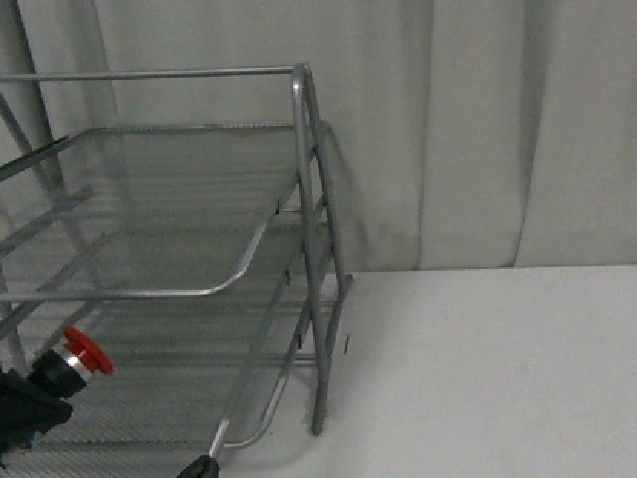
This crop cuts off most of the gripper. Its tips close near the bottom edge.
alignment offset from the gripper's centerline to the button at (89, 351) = left 0.19 m, down 0.13 m
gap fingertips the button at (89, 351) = 0.33 m
